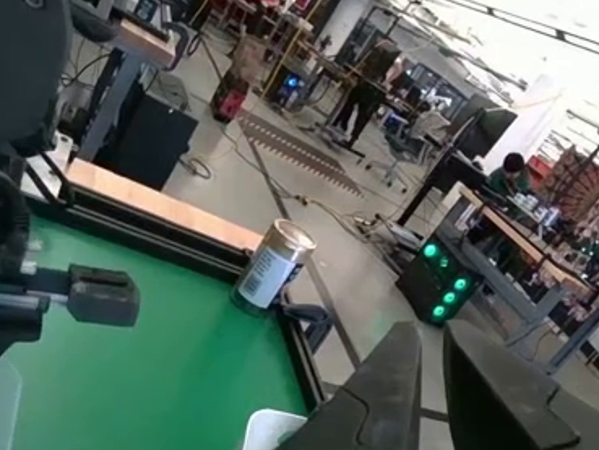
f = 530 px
Measured along its longest side, the can located at (278,260) is about 11.9 cm.
